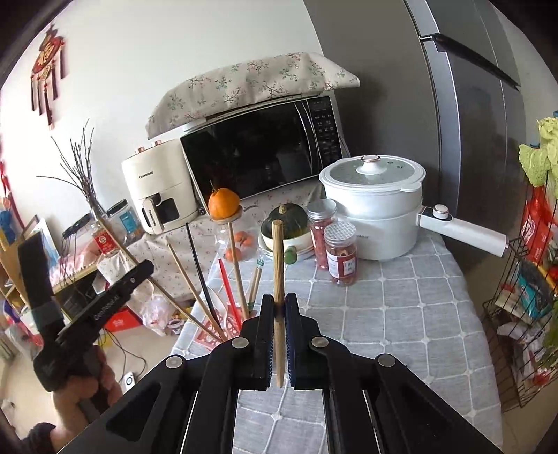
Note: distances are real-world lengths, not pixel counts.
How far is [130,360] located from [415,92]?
1.434 meters

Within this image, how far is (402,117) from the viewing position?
0.474 meters

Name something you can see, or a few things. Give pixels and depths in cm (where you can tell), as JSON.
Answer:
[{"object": "orange", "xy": [224, 203], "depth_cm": 48.5}, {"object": "pink basket", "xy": [209, 339], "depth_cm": 29.0}, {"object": "grey checked tablecloth", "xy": [401, 314], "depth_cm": 31.6}, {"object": "green squash", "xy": [286, 227]}, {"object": "single wooden chopstick", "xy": [278, 265], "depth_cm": 11.7}, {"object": "white pot", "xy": [373, 206], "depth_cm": 35.1}]

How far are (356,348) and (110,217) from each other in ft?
2.716

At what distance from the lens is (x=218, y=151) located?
527 mm

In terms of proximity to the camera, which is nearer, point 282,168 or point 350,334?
point 350,334

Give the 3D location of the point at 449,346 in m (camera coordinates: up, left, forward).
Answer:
(-0.158, -0.266, 0.232)

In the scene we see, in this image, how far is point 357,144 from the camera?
2.522 ft

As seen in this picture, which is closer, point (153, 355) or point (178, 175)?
point (178, 175)

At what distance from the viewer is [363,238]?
403 millimetres

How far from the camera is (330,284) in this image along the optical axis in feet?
1.394

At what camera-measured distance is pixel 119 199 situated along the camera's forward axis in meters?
0.769

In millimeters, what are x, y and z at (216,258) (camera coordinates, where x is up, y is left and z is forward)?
(-38, 192, 622)

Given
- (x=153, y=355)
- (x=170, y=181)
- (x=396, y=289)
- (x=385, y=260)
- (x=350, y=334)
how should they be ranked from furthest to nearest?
(x=153, y=355) → (x=170, y=181) → (x=385, y=260) → (x=396, y=289) → (x=350, y=334)

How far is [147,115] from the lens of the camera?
0.641 meters

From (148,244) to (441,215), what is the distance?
0.832 meters

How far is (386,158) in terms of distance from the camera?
17.77 inches

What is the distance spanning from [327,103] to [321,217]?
1.272 ft
